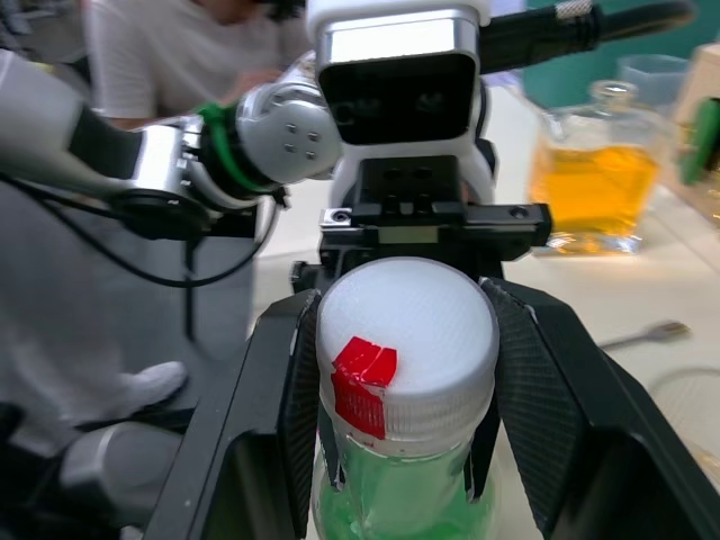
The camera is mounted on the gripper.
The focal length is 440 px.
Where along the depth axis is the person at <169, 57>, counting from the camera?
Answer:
Approximately 0.85 m
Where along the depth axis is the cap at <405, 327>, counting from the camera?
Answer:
Approximately 0.09 m
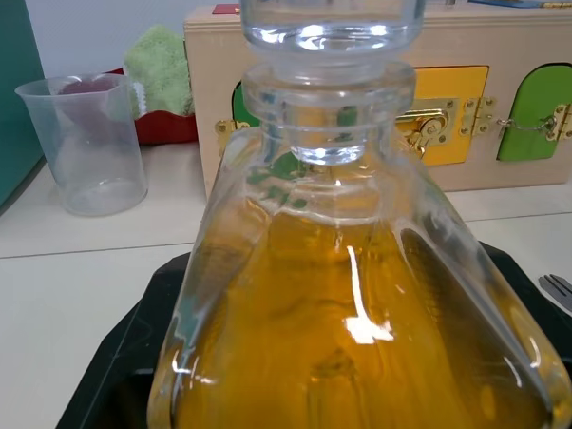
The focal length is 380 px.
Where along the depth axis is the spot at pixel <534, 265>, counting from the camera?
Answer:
Approximately 0.23 m
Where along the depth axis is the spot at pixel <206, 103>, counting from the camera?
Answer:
Approximately 0.25 m
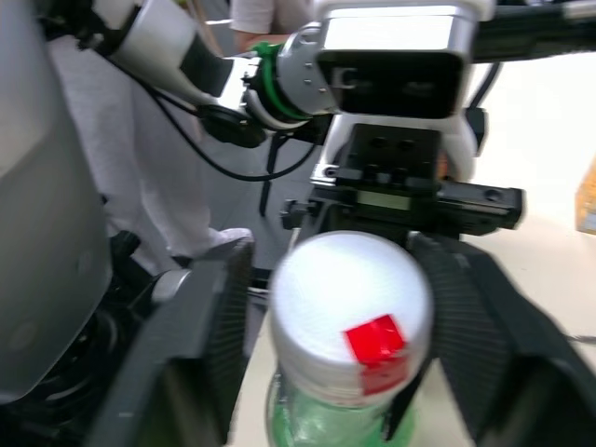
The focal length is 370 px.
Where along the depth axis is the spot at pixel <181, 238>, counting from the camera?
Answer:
Approximately 1.07 m
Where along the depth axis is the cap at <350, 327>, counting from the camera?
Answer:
Approximately 0.08 m
